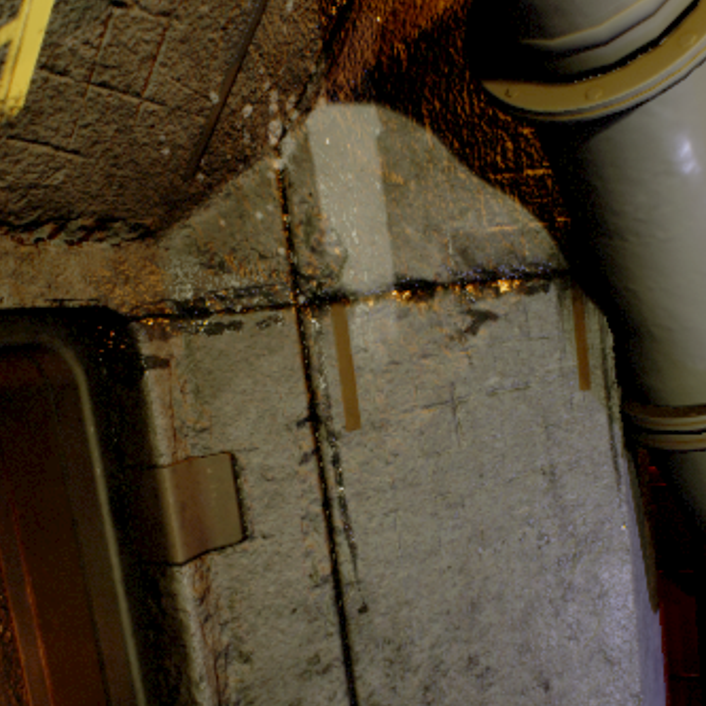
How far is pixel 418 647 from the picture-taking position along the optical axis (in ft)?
4.96

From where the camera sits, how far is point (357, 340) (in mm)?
1469

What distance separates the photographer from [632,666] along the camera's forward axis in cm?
178

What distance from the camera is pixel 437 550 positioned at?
154 centimetres

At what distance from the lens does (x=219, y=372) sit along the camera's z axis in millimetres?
1346

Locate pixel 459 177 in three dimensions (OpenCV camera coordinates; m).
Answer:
(0.24, -0.39, 1.58)

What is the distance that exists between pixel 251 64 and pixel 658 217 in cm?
84

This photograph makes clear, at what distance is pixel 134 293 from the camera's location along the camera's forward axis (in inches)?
48.9

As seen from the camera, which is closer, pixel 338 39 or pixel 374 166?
pixel 338 39

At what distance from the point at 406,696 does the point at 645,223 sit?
116cm

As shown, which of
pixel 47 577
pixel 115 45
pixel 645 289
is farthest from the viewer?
pixel 645 289

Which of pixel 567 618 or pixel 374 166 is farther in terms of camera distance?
pixel 567 618

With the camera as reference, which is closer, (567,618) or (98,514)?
(98,514)

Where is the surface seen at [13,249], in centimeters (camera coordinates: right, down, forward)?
(-51, -15, 104)

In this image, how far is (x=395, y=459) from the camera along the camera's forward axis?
59.0 inches

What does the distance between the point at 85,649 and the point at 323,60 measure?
1.26 meters

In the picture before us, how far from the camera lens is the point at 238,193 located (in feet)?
4.51

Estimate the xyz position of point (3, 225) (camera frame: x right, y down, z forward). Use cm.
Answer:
(-51, -18, 102)

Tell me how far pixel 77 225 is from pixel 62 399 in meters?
0.34

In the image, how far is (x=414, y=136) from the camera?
154cm

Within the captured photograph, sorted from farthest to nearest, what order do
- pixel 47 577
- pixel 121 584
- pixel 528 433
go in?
pixel 528 433
pixel 47 577
pixel 121 584

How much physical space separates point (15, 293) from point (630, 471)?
162cm

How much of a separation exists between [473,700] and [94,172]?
1.40 meters
